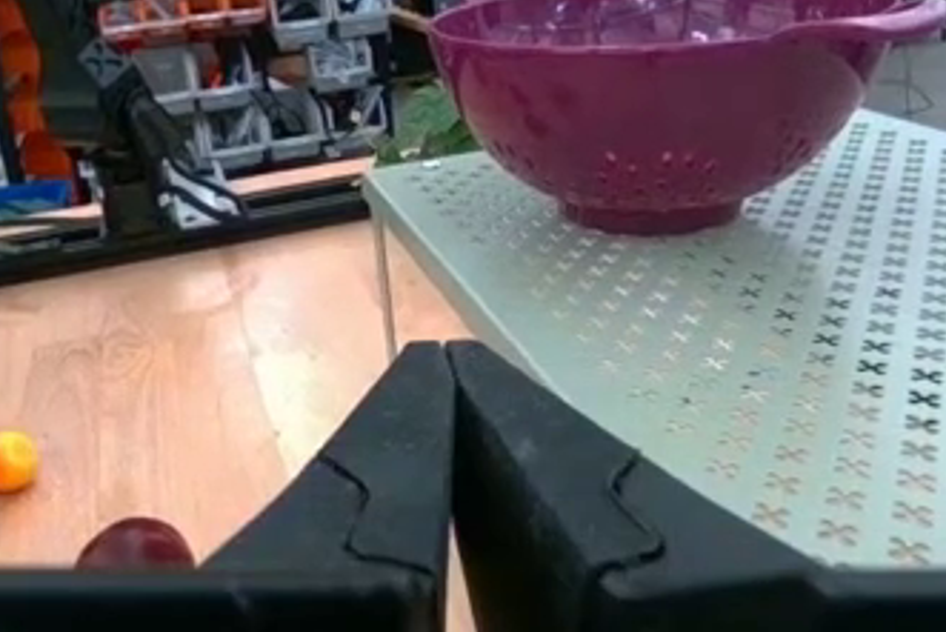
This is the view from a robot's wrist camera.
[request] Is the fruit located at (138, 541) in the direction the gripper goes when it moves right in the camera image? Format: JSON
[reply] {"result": "no"}
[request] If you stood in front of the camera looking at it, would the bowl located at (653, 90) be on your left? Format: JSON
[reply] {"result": "yes"}
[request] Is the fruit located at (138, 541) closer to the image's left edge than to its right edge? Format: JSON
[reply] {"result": "yes"}
